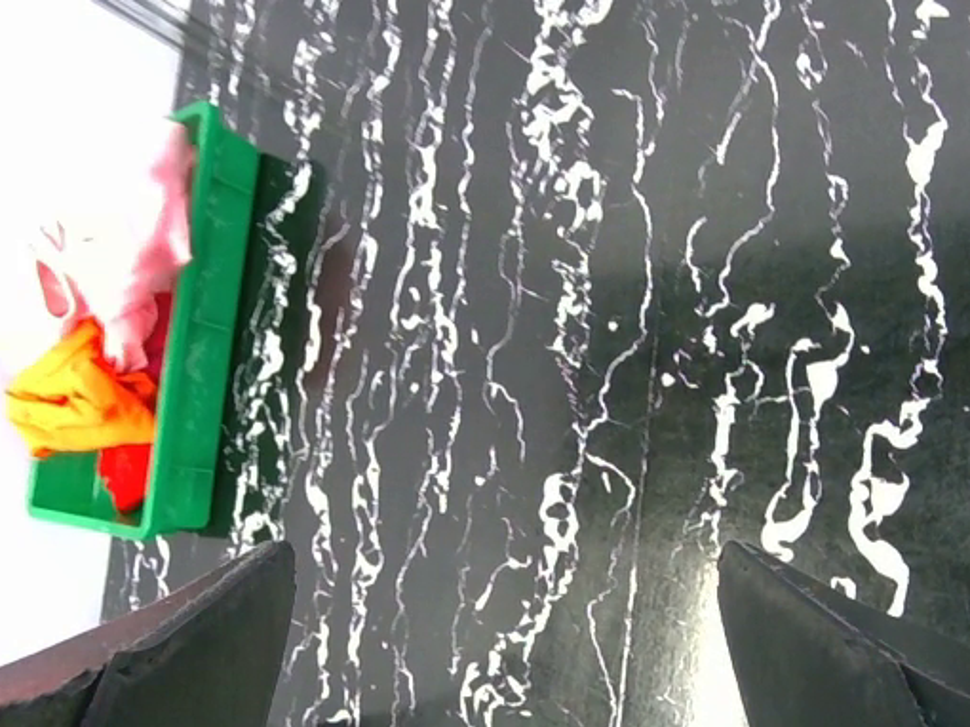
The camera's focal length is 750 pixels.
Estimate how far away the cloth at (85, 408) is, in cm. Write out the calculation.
Actual size ≈ 9.3 cm
Endpoints: (43, 357), (116, 444)
Size in the image = √((116 − 43)² + (444 − 357)²) = 114 px
Depth = focal length × actual size / size in the image = 750 × 9.3 / 114 = 61.2 cm
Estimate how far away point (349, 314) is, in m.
0.56
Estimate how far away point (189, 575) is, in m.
0.65
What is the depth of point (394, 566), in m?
0.50
